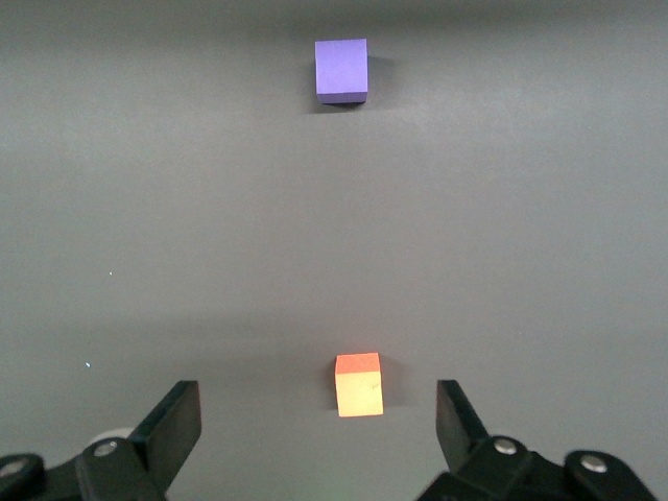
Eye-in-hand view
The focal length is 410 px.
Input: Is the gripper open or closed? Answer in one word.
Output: Open
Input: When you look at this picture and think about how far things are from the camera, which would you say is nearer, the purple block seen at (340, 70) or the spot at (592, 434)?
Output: the purple block seen at (340, 70)
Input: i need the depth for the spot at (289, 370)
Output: approx. 59.9 centimeters
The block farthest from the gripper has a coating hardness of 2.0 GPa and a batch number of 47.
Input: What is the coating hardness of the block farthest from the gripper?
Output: 2.0 GPa
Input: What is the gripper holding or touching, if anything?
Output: Nothing
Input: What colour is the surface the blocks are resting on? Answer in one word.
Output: Grey
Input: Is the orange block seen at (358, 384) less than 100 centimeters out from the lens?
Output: yes
